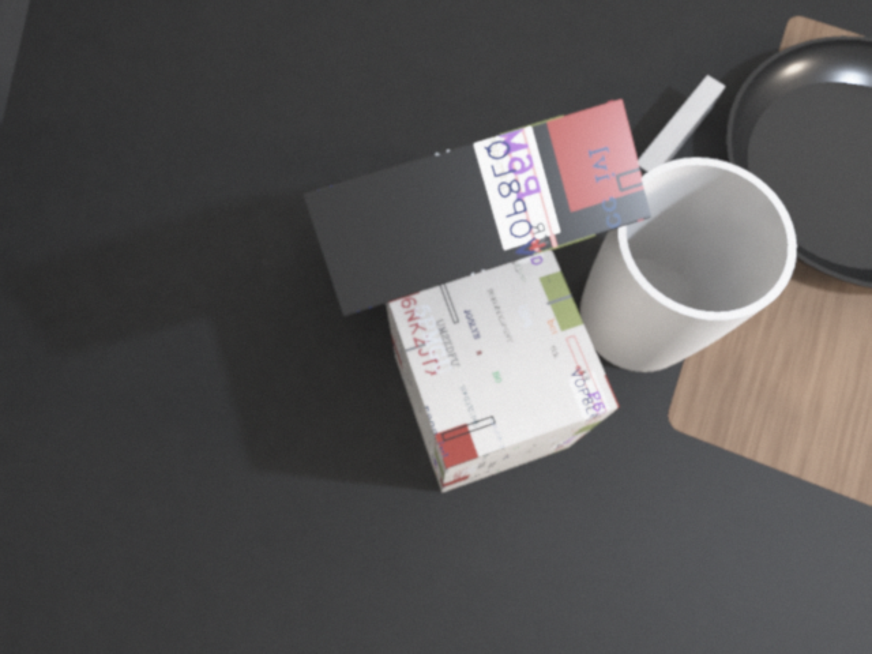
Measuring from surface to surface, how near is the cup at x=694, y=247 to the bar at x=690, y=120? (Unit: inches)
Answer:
1.6 inches
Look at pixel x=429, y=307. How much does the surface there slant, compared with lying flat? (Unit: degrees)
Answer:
0 degrees
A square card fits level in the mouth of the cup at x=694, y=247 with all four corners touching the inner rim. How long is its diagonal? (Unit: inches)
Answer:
2.7 inches
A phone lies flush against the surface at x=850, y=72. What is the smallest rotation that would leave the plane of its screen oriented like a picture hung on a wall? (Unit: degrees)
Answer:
56 degrees
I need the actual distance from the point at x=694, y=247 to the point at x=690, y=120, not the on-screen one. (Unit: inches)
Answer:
3.4 inches
